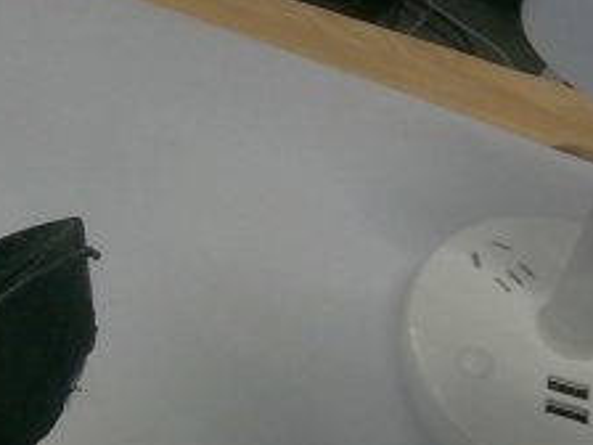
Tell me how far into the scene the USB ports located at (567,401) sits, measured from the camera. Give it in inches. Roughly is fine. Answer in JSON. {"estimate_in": 7}
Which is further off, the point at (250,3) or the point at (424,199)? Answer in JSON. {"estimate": "point at (250,3)"}
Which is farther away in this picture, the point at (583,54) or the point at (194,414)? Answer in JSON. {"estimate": "point at (194,414)"}
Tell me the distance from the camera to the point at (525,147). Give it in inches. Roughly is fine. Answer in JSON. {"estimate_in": 12}
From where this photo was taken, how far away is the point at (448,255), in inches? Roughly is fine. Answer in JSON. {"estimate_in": 9}
